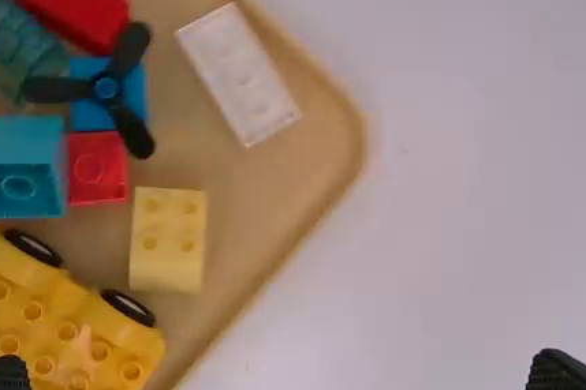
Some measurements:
Suppose the gripper grabbed at its current spot and missed the pale yellow brick at column 168, row 240; from the camera's view, was the miss to the right or left of the pale yellow brick at column 168, row 240? Format: JSON

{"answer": "right"}

For the pale yellow brick at column 168, row 240 to be deleted by the crop, which half of the frame should be trimmed off, left or right? Format: JSON

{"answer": "left"}

